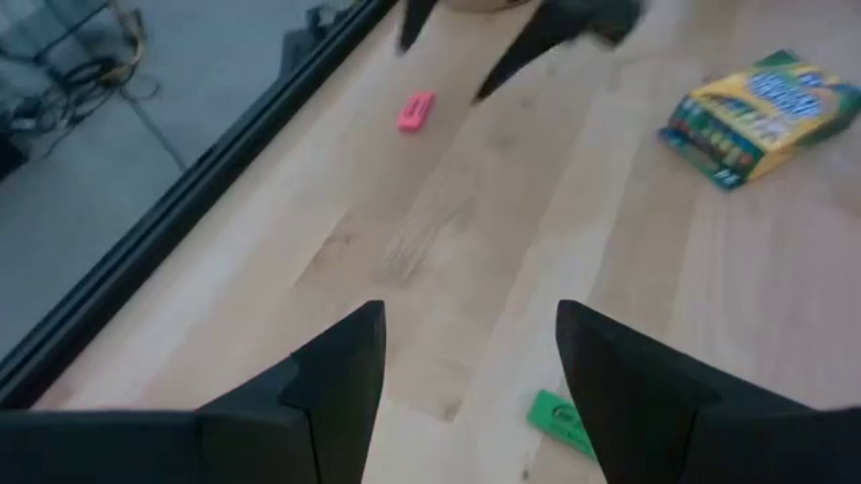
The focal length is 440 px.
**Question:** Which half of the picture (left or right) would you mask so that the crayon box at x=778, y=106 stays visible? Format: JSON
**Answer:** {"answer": "left"}

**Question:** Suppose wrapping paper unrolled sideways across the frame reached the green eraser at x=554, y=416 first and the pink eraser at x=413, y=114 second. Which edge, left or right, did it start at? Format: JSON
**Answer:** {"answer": "right"}

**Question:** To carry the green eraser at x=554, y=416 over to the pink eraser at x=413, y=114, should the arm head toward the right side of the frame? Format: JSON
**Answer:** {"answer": "no"}

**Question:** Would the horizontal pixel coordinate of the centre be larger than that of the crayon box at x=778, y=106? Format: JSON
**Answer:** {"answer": "no"}

